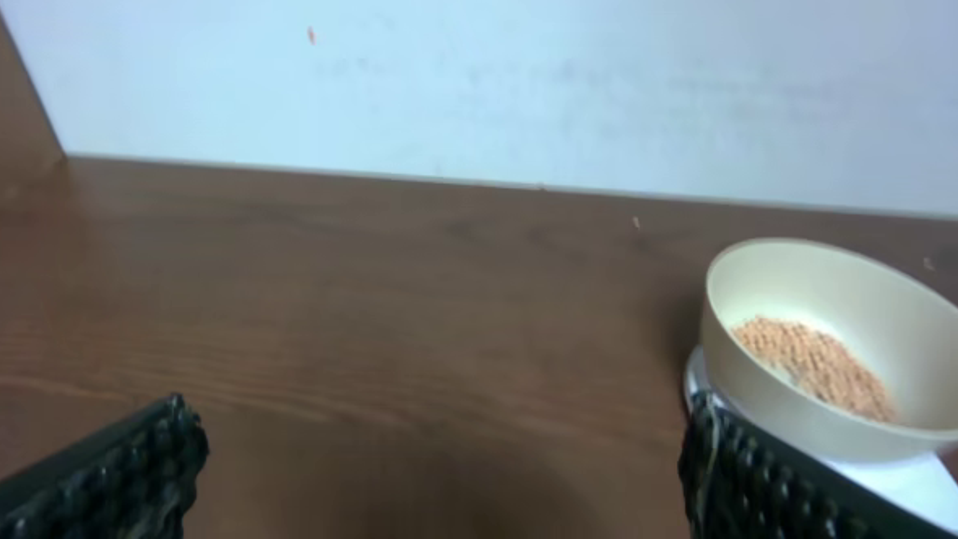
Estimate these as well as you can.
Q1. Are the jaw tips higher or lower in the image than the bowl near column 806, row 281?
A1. lower

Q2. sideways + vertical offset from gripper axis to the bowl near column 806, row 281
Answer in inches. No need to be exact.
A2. right 11 in and down 5 in

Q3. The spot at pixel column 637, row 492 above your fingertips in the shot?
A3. no

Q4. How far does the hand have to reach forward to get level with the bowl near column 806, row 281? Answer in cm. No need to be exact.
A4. approximately 28 cm

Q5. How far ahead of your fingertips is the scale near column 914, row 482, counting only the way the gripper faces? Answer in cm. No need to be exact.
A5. approximately 16 cm

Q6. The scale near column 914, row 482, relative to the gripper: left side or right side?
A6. right

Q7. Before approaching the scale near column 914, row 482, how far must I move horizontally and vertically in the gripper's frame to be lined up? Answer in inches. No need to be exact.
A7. right 12 in and down 8 in

